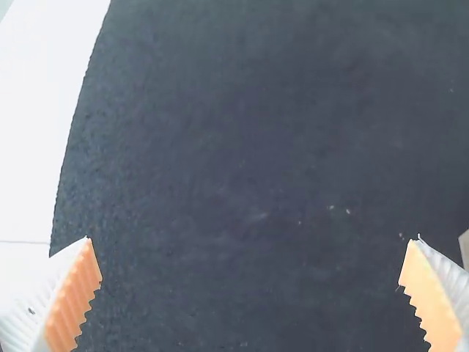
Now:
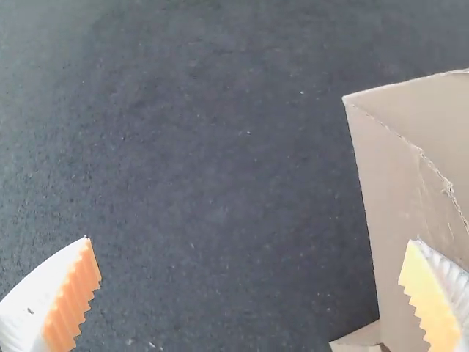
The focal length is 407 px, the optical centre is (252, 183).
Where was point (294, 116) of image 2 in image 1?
[445, 101]
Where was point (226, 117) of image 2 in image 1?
[407, 90]
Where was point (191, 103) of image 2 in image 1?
[386, 76]
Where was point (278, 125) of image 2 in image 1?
[436, 103]
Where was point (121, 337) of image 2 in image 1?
[324, 203]
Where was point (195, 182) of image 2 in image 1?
[387, 120]
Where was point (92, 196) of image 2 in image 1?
[317, 110]
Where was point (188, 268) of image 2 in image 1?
[379, 168]
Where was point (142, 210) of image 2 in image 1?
[352, 127]
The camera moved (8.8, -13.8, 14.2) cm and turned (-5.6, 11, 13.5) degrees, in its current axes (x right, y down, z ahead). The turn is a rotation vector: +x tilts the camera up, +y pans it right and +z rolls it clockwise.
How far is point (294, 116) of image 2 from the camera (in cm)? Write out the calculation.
Match in image 1: (445, 101)
Lens distortion: too large to triangulate
Estimated depth: about 33.3 cm
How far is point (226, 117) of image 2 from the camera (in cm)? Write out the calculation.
Match in image 1: (407, 90)
Lens distortion: too large to triangulate
Estimated depth: about 32.8 cm
